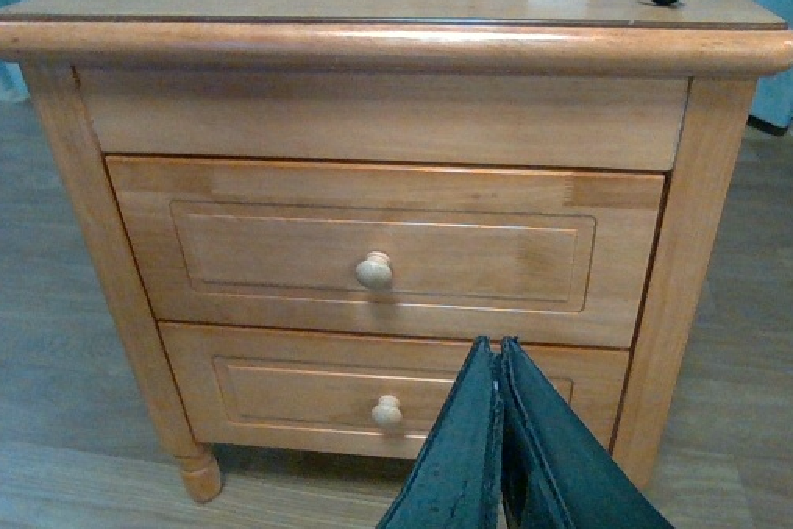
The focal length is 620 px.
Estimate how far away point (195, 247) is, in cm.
45.6
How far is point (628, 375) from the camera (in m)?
0.482
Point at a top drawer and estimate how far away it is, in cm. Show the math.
Pixel: (558, 122)
Endpoints: (88, 106), (679, 125)
Apparent size = √((679 - 88)² + (125 - 106)²) = 591 px
Actual size ≈ 37.5 cm
Depth = focal length × actual size / apparent size = 620 × 37.5 / 591 = 39.3 cm
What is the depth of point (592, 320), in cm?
45.4
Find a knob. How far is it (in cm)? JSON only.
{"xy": [373, 273], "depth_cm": 42.6}
